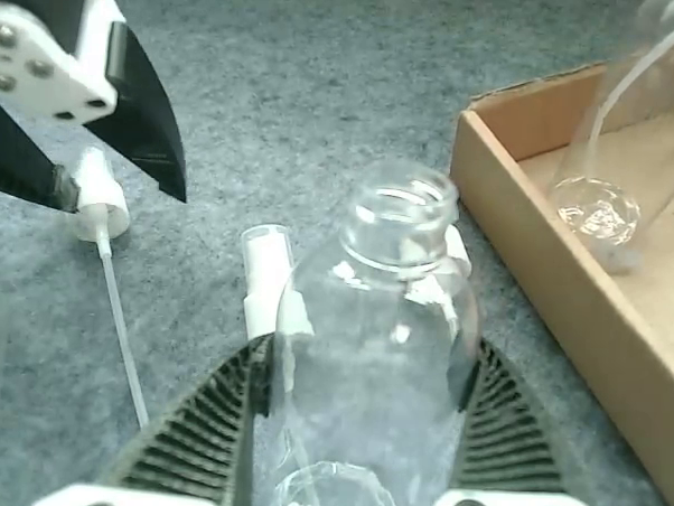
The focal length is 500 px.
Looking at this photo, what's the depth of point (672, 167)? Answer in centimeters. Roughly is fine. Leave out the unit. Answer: 22
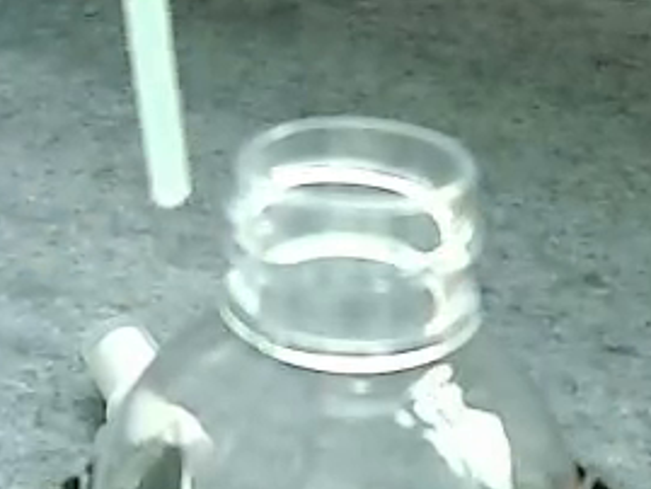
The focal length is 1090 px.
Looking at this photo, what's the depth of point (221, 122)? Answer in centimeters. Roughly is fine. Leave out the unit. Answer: 37
